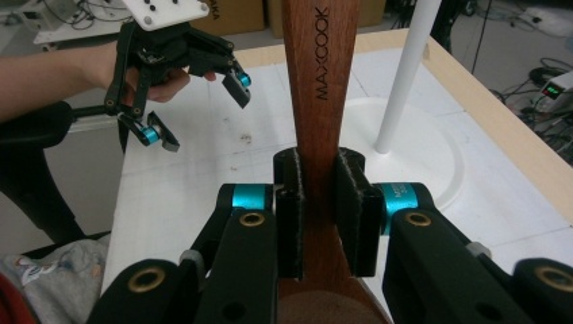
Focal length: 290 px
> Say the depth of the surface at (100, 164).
121.2cm
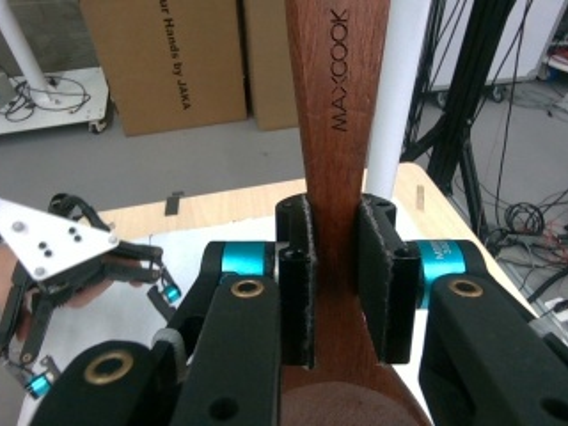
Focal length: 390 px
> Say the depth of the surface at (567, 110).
201.4cm
